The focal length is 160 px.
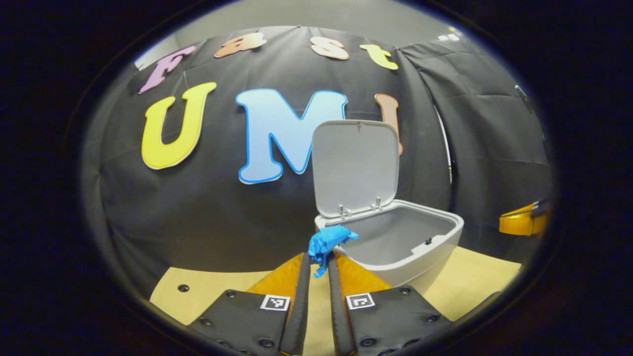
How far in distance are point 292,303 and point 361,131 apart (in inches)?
13.65

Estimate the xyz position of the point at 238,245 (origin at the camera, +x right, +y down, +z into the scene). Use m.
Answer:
(-0.260, 0.229, 0.442)

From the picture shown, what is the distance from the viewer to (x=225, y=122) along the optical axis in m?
0.407

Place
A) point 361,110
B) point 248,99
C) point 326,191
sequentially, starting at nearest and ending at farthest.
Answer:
point 326,191
point 248,99
point 361,110

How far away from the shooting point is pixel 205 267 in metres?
0.405

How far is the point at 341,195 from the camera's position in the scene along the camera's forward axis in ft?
1.106

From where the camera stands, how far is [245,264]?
452mm

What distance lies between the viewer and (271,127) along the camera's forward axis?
447 mm

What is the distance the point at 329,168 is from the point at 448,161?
91.9 centimetres

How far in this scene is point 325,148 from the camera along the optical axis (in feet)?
1.000

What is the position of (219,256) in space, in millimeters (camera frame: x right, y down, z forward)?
(-338, 286, 421)

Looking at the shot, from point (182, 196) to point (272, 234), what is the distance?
1.107 feet

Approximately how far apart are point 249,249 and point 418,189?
83.3 centimetres

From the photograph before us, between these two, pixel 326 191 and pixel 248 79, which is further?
pixel 248 79

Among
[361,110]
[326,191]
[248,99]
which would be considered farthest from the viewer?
[361,110]

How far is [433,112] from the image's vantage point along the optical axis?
726mm

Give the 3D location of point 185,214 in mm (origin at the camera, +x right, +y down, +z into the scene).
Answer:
(-430, 111, 377)

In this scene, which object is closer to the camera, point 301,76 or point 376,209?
point 376,209

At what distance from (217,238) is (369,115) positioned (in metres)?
0.775

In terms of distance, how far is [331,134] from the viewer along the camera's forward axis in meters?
0.301

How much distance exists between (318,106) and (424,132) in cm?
64.8

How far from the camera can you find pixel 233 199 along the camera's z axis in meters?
0.433

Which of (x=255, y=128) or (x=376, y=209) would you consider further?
(x=255, y=128)
